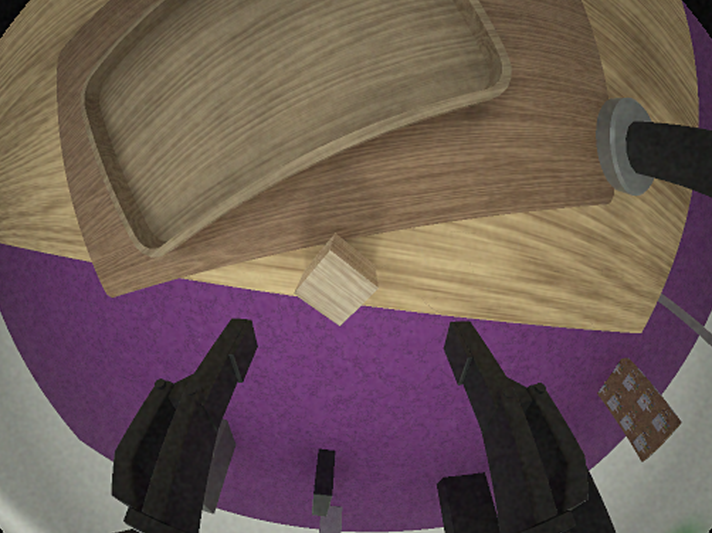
Prompt: How much do the fingers need to go left or right to get in line with the cube (mm)? Reply in plain English.
Response: 7 millimetres to the left, more or less.

Prompt: Moving forward 50 millimetres along where it's aimed, does the hand stay short of the cube?
Response: no

Prompt: Please tell me the depth of the tray seen at [282, 67] as seen from the camera. Use mm. Reply in plain English.
Response: 127 millimetres, roughly.

Prompt: How far forward along the tool axis does the spot at [430, 145] sit relative to the gripper's fingertips (mm)? Reply in plain English.
Response: About 75 millimetres, forward only.

Prompt: In the image from the wrist camera, what shift lines the gripper up on the tray seen at [282, 67] (mm)? Reply in plain English.
Response: Move the gripper 43 millimetres to the left and 144 millimetres up.

